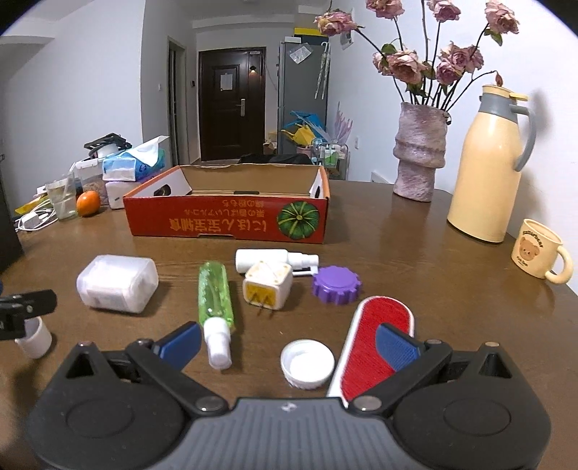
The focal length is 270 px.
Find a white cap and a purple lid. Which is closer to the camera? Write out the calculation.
White cap: pixel (307, 363), depth ≈ 19.9 cm
Purple lid: pixel (336, 286), depth ≈ 28.3 cm
Compare the depths: 19.9 < 28.3
Closer: white cap
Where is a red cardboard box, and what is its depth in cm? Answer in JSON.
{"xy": [224, 222], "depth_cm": 38.2}
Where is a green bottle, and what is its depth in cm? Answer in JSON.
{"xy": [215, 297], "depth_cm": 24.3}
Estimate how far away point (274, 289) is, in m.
0.256
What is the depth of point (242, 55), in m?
3.548
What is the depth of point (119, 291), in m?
0.235
